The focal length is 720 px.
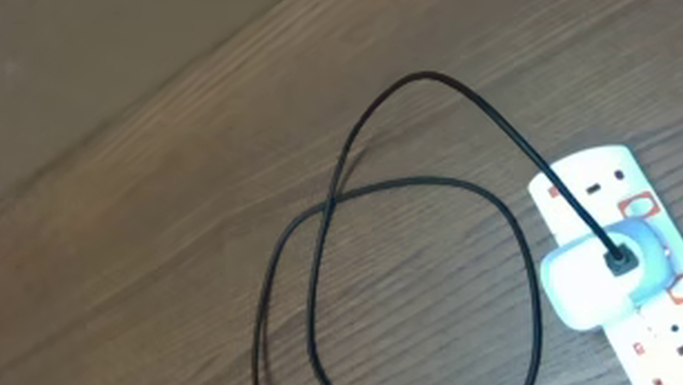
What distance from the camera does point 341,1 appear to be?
23.94 inches

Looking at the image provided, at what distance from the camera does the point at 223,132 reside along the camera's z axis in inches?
24.93

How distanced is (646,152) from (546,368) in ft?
0.504

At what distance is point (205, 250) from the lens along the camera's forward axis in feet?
2.005

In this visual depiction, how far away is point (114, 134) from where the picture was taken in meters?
0.697

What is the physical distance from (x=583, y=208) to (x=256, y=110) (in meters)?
0.302

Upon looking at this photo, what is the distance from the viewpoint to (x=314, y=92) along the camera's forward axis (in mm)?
598

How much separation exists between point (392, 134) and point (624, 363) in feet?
0.781

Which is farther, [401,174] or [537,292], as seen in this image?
[401,174]

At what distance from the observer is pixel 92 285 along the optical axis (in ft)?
2.175

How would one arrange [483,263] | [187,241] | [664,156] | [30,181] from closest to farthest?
[664,156] < [483,263] < [187,241] < [30,181]

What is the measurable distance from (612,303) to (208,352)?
1.078ft

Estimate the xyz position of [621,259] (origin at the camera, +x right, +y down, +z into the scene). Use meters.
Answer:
(0.156, 0.037, 0.393)

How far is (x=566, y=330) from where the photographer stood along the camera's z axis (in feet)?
1.500

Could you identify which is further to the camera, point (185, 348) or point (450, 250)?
point (185, 348)

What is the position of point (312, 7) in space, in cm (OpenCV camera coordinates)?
(-2.4, -15.4, 62.0)

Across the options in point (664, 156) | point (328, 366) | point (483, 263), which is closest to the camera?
point (664, 156)

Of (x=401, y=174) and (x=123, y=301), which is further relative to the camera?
(x=123, y=301)

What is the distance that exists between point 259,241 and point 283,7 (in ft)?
0.672

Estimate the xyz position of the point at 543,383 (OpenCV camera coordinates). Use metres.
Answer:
(0.131, 0.124, 0.455)

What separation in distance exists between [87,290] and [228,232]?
0.161 m

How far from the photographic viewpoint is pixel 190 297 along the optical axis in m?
0.607

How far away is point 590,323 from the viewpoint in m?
0.406
